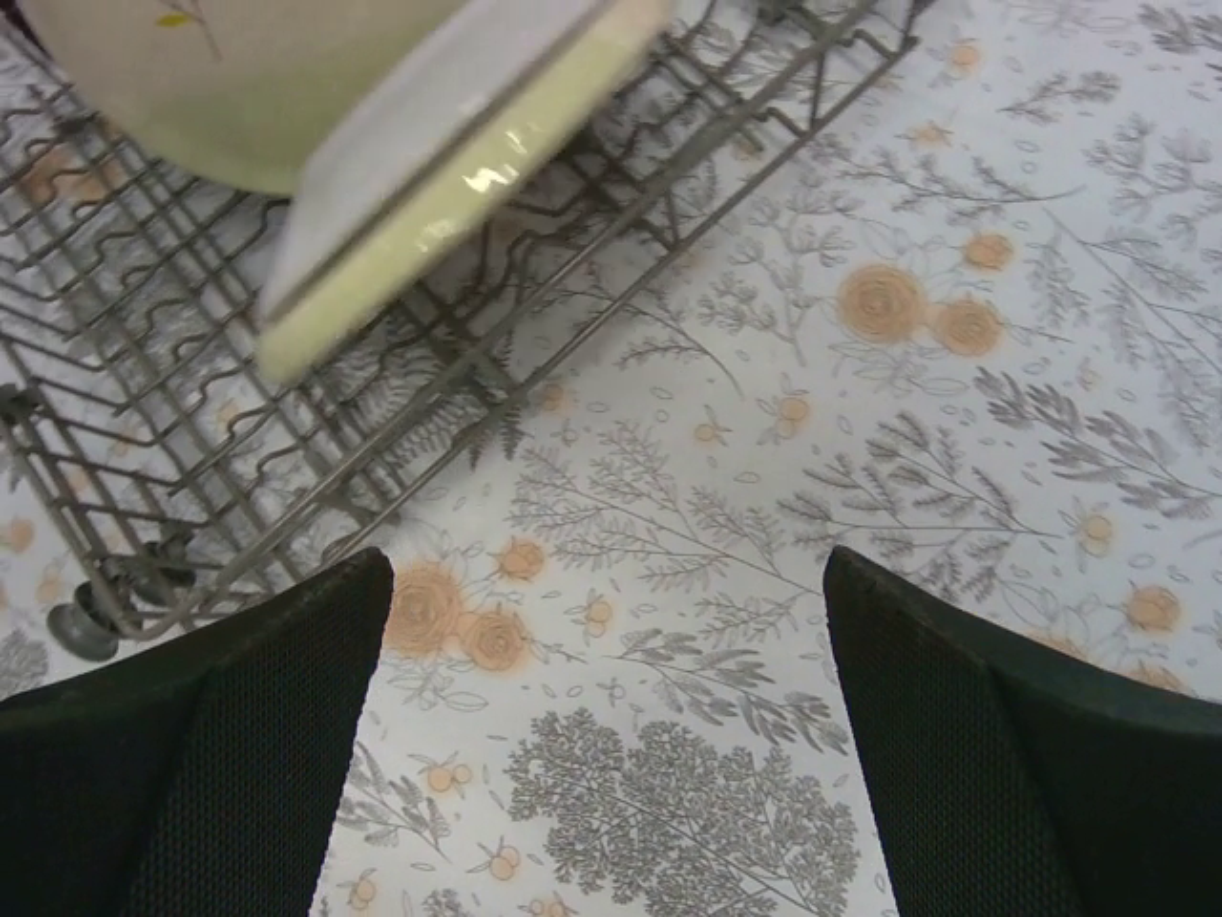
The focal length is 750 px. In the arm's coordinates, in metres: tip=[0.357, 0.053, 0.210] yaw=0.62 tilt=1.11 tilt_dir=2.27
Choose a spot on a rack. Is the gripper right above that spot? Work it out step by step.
Rack: at (193, 482)
Spot straight below the gripper: (685, 607)
Offset right in the image ≈ -0.256 m
Offset up in the image ≈ 0.066 m
Image right, in the arm's axes = (cos(yaw), sin(yaw)) = (cos(0.62), sin(0.62)) = (0.814, 0.581)
Image up, in the arm's axes = (-sin(yaw), cos(yaw)) = (-0.581, 0.814)
Move = offset right * image right + offset up * image up = -0.256 * (0.814, 0.581) + 0.066 * (-0.581, 0.814) = (-0.247, -0.095) m
New position = tip + move = (0.357, 0.053) + (-0.247, -0.095) = (0.110, -0.042) m
Length of the move = sqrt((-0.247)^2 + (-0.095)^2) = 0.265 m
Lined up (within 0.02 m)? 0.265 >= 0.02, so no
